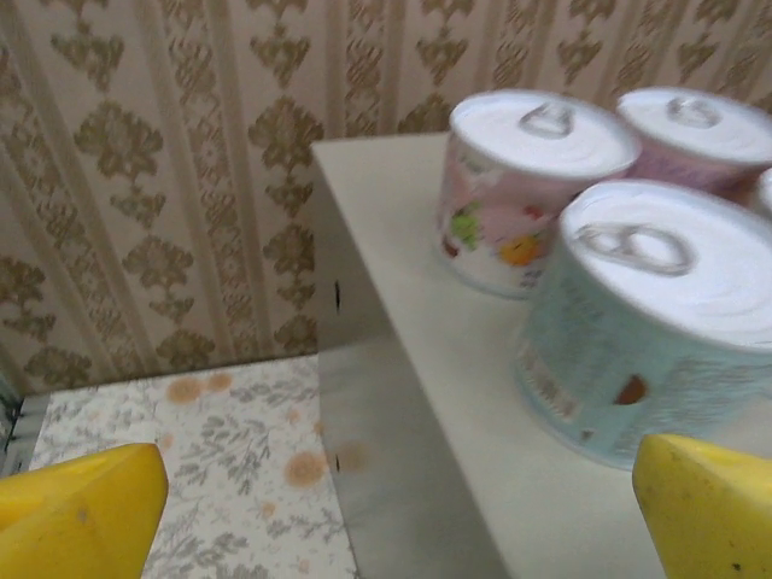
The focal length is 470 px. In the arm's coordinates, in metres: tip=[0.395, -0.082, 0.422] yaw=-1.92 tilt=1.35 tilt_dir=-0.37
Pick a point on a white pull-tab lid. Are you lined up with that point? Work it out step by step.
White pull-tab lid: pixel (532, 132)
Spot straight below the gripper: (384, 565)
Error right in the image: about 0.055 m
Error up in the image: about 0.137 m
Image right, in the arm's axes = (cos(yaw), sin(yaw)) = (cos(-1.92), sin(-1.92)) = (-0.342, -0.940)
Image up, in the arm's axes = (-sin(yaw), cos(yaw)) = (0.940, -0.342)
Move = error right * image right + error up * image up = 0.055 * (-0.342, -0.940) + 0.137 * (0.940, -0.342) = (0.110, -0.099) m
Goal = tip + move = (0.395, -0.082) + (0.110, -0.099) = (0.505, -0.181) m
Length of the move = sqrt(0.110^2 + (-0.099)^2) = 0.148 m
Lined up (within 0.02 m)? 0.148 >= 0.02, so no
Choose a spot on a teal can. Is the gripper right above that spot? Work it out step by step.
Teal can: pixel (644, 338)
Spot straight below the gripper: (384, 565)
Error right in the image: about 0.066 m
Error up in the image: about 0.037 m
Image right, in the arm's axes = (cos(yaw), sin(yaw)) = (cos(-1.92), sin(-1.92)) = (-0.342, -0.940)
Image up, in the arm's axes = (-sin(yaw), cos(yaw)) = (0.940, -0.342)
Move = error right * image right + error up * image up = 0.066 * (-0.342, -0.940) + 0.037 * (0.940, -0.342) = (0.012, -0.075) m
Goal = tip + move = (0.395, -0.082) + (0.012, -0.075) = (0.407, -0.157) m
Length of the move = sqrt(0.012^2 + (-0.075)^2) = 0.076 m
Lined up (within 0.02 m)? 0.076 >= 0.02, so no
